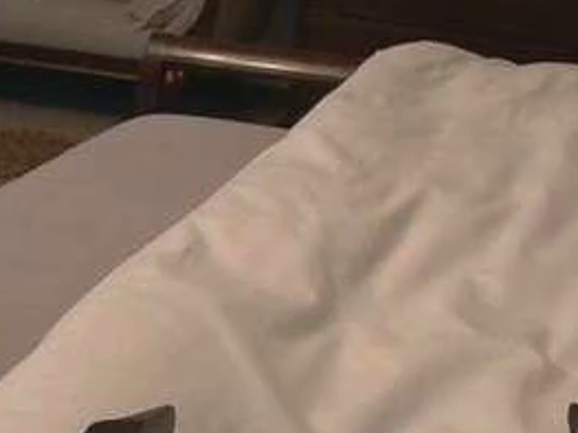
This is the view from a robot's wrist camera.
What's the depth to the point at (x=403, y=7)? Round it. ~304 centimeters.
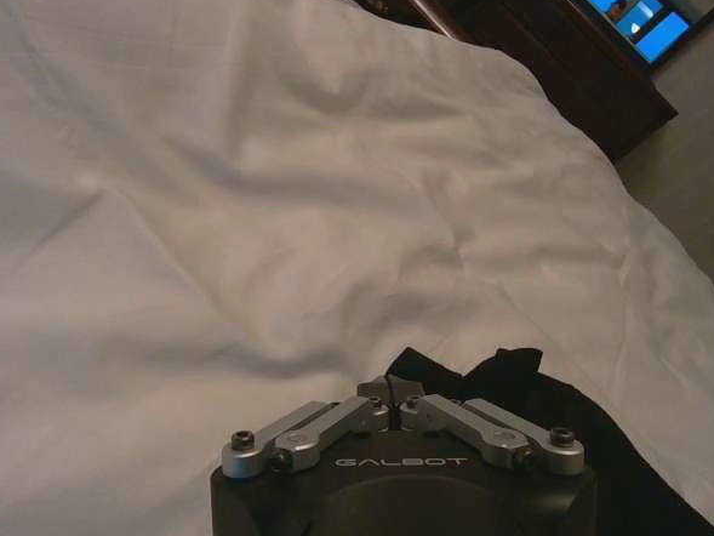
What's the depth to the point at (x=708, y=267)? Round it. ~291 centimeters.
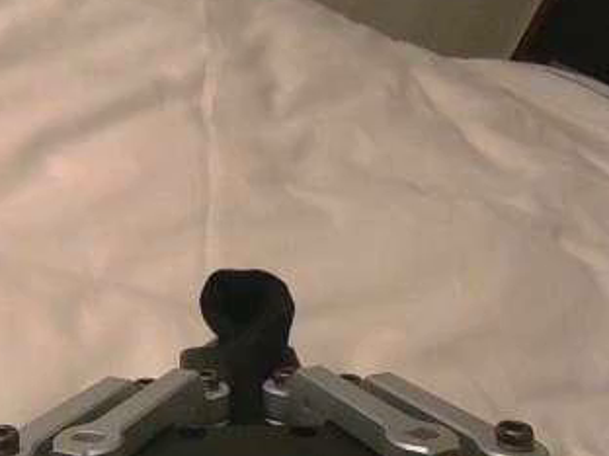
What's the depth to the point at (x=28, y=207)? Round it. ~40 centimeters.
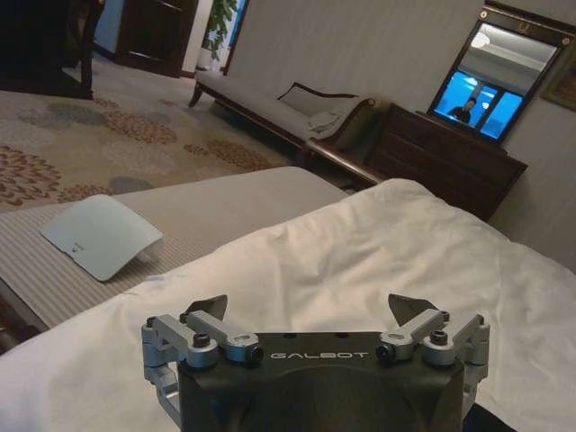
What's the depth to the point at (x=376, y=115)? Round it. ~310 centimeters.
